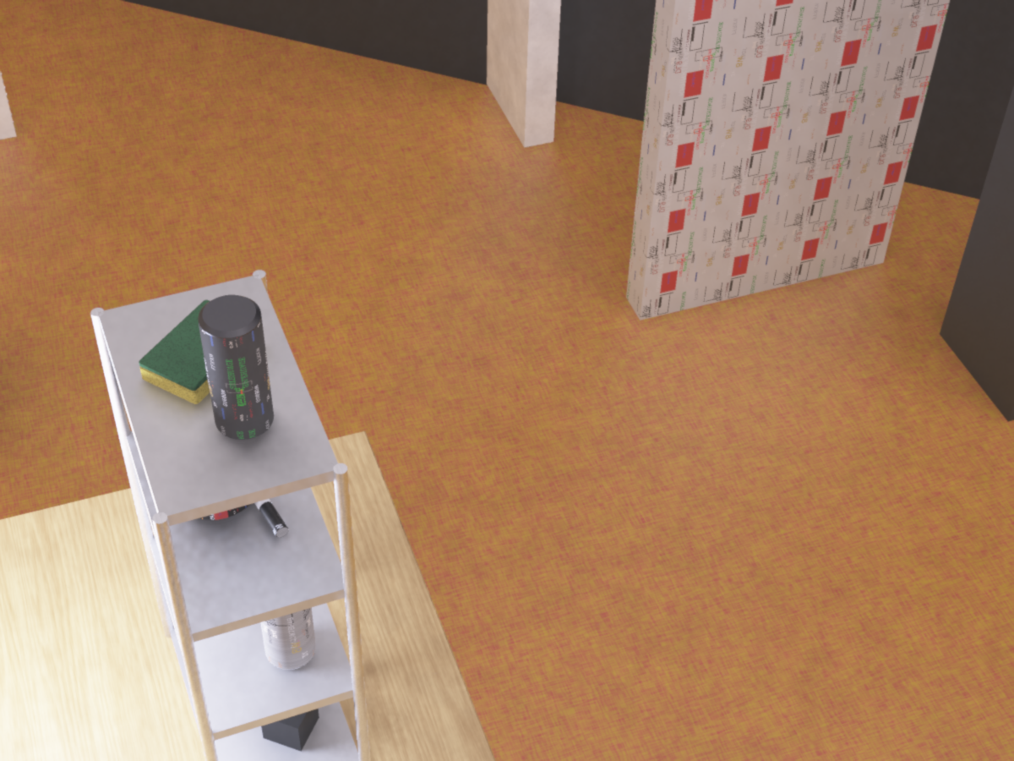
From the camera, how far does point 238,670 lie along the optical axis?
1.644 metres

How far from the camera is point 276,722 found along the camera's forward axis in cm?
174.8

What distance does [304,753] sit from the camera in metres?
1.772

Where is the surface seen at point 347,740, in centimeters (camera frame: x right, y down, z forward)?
(-18.1, 40.8, 178.6)

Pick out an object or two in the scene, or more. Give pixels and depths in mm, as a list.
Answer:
- battery (272,517): 1549 mm

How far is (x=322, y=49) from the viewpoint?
12.564 ft

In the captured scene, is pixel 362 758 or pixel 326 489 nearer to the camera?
pixel 362 758

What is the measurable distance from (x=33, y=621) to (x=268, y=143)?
185.2 cm

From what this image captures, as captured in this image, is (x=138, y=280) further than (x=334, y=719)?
Yes

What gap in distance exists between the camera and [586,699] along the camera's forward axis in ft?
8.372

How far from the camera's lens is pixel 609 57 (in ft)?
11.692

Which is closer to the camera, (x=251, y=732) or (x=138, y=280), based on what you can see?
(x=251, y=732)

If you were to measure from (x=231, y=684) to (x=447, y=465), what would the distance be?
4.225 feet

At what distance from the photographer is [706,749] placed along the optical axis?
249.2 centimetres

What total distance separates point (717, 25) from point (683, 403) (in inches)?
28.48

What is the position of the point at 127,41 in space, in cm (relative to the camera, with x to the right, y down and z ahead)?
(-92.6, -82.7, 383.8)

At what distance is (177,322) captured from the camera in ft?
4.961

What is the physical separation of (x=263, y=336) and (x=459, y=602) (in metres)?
1.405
